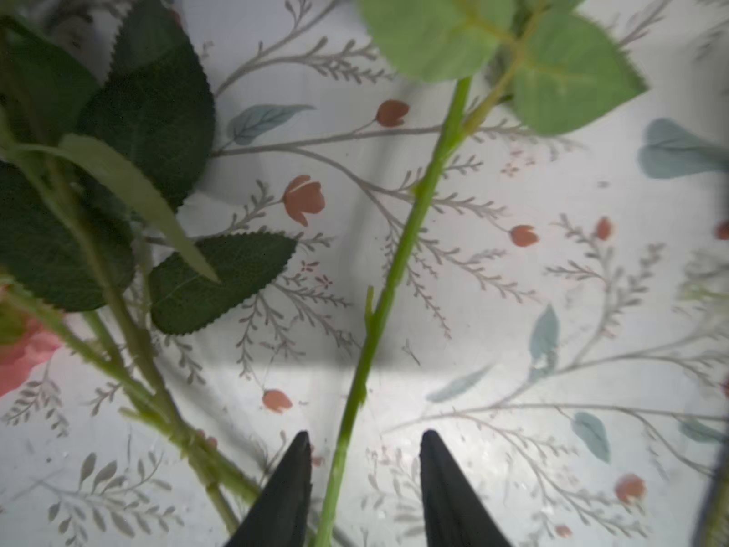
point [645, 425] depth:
0.118 m.
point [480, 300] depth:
0.114 m.
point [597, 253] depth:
0.110 m.
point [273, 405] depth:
0.123 m.
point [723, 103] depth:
0.102 m.
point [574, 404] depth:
0.118 m.
